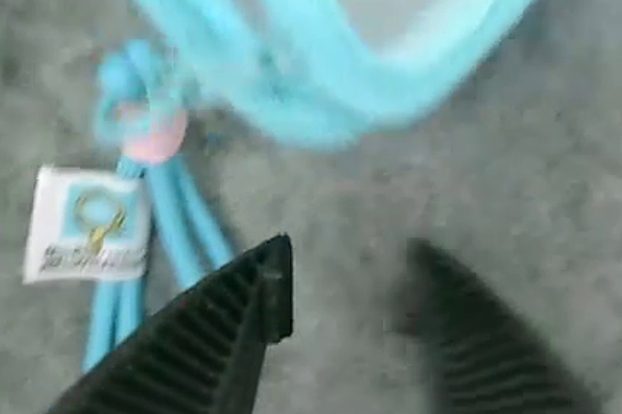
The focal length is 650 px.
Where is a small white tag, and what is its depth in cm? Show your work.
Position in the image: (92, 217)
Edges: (84, 278), (94, 171)
Apparent size = √((94 − 84)² + (278 − 171)²) = 107 px
True size ≈ 2.8 cm
Depth = focal length × true size / apparent size = 650 × 2.8 / 107 = 17.0 cm
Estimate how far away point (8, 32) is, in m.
0.166
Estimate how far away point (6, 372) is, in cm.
16.8
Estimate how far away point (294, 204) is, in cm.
18.5
